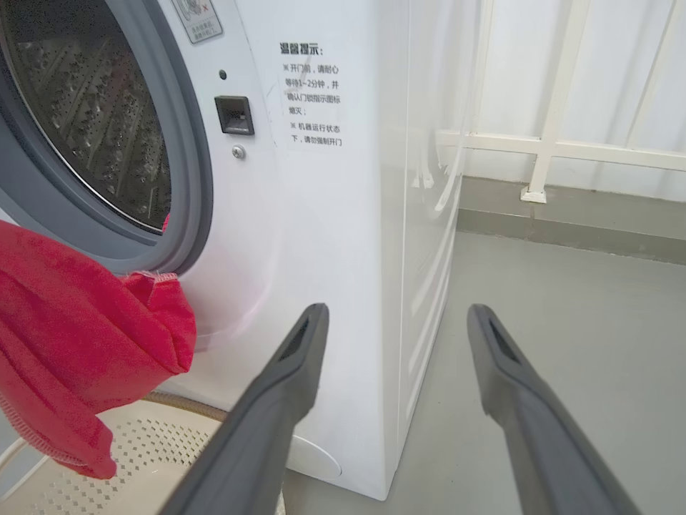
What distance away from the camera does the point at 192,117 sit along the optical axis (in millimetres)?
249

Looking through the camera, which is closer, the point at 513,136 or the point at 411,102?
the point at 411,102

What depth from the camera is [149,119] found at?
0.68 m

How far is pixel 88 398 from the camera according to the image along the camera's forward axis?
0.884 feet

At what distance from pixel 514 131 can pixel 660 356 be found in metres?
0.78

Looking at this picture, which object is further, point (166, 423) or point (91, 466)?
point (166, 423)

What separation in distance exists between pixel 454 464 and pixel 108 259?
0.51m

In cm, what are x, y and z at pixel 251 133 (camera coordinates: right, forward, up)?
(-5.6, 23.2, 7.6)

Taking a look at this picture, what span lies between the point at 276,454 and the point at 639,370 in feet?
2.58

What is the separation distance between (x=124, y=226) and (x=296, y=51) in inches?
15.10

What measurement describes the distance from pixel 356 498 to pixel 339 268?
389mm

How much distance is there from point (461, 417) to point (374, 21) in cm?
55.8

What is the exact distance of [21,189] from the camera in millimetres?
413

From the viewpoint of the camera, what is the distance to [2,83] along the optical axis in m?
0.41

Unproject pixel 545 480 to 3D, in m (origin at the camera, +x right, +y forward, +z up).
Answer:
(0.033, 0.051, -0.037)

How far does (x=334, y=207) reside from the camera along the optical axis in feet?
0.70

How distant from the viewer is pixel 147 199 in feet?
2.10

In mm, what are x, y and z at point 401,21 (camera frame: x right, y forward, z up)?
(29, 179, 117)

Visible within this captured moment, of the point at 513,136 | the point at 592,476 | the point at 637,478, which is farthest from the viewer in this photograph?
the point at 513,136

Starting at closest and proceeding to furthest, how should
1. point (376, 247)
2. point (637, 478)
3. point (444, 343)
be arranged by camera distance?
1. point (376, 247)
2. point (637, 478)
3. point (444, 343)

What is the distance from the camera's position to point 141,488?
500 millimetres

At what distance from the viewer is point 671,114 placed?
874 mm

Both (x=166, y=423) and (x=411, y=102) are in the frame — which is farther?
(x=166, y=423)
